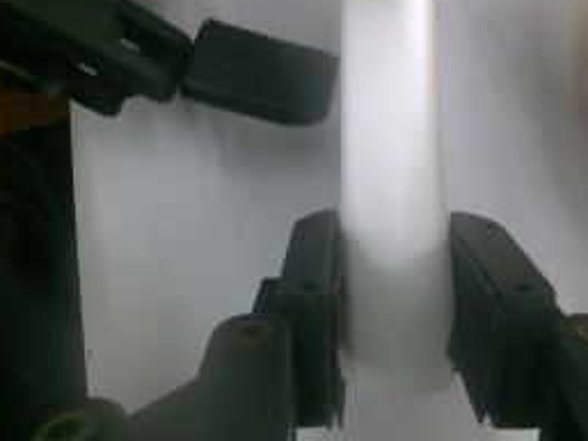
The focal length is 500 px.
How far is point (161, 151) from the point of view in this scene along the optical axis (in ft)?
0.61

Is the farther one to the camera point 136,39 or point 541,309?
point 136,39

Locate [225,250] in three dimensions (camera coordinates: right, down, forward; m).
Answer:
(-0.022, 0.010, 0.171)

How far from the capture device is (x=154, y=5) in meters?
0.20

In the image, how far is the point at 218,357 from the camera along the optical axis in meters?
0.06

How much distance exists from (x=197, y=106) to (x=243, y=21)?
36 millimetres

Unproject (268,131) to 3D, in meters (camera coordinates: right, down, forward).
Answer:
(-0.008, -0.031, 0.173)

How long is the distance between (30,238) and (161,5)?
16.1 cm

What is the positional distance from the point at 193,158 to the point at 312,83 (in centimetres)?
6.1

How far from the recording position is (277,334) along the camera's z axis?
6.8cm

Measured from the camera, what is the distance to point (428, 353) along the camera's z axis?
0.282 ft

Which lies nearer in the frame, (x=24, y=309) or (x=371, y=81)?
(x=371, y=81)

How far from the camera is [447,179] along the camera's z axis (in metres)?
0.15

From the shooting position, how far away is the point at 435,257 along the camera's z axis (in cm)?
8.7

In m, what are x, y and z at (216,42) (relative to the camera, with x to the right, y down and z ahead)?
(-0.021, -0.049, 0.139)

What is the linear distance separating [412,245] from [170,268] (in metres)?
0.11

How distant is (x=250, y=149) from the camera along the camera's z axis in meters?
0.17

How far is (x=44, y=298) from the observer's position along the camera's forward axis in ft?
0.91

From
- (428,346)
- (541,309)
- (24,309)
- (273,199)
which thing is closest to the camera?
(541,309)

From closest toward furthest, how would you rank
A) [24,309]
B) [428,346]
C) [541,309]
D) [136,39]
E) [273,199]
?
1. [541,309]
2. [428,346]
3. [136,39]
4. [273,199]
5. [24,309]

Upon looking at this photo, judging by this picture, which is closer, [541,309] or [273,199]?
[541,309]
